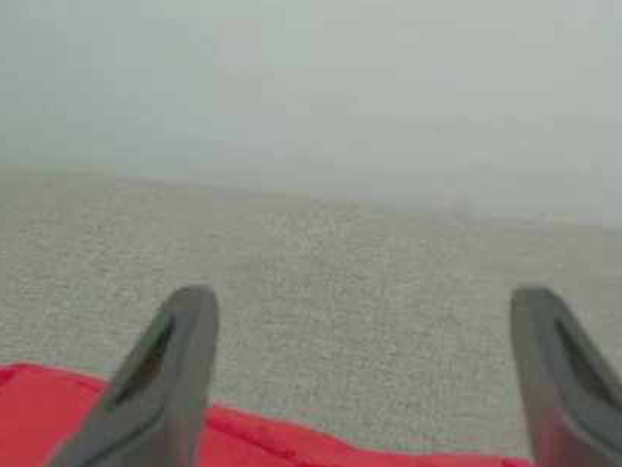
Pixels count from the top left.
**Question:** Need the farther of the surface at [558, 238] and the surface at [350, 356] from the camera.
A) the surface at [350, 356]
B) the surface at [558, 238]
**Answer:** B

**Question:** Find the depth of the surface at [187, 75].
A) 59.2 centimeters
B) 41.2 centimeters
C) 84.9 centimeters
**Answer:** A

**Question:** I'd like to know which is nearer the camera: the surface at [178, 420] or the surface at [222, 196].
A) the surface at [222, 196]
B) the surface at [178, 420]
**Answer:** B

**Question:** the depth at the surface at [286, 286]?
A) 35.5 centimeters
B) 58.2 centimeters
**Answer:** A

